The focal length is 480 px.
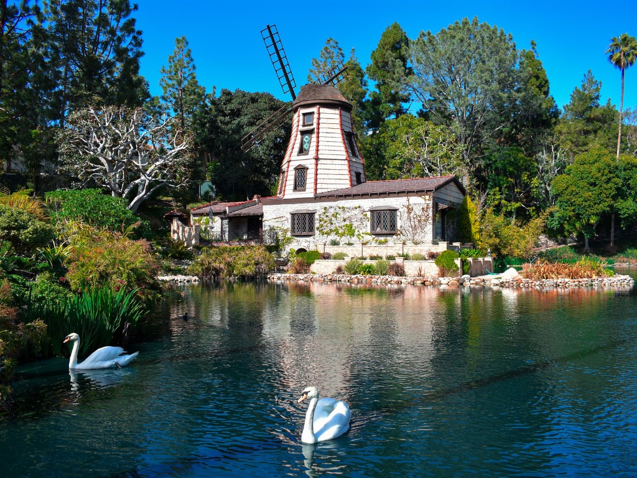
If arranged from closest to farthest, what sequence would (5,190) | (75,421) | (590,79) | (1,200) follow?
(75,421), (1,200), (5,190), (590,79)

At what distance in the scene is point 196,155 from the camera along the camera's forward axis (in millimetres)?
38969

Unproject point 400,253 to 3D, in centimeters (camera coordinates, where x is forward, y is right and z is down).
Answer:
(3158, 537, 96)

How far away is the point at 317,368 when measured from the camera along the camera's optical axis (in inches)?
412

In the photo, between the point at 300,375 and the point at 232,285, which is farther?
the point at 232,285

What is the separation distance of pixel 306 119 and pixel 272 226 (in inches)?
345

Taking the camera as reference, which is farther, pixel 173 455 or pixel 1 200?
pixel 1 200

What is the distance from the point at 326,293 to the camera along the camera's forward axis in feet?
78.7

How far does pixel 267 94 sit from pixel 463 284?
34.5 meters

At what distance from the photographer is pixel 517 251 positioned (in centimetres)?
3347

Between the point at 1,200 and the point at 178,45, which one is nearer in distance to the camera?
the point at 1,200

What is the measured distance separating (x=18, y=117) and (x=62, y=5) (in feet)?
31.3

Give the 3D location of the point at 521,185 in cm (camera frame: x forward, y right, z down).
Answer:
(5059, 2137, -560)

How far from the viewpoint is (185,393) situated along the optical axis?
8.98 m

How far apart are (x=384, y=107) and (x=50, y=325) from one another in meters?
46.6

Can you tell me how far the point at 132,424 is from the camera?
754 cm

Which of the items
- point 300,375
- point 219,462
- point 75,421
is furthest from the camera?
point 300,375

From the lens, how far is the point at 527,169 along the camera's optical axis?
49.4 metres

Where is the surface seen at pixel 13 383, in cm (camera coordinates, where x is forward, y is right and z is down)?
(939, -595, 282)

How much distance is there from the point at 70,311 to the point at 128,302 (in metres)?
1.71

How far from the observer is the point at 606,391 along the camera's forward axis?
887cm

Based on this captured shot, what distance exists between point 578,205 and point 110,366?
4601 cm

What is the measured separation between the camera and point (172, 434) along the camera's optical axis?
23.6ft
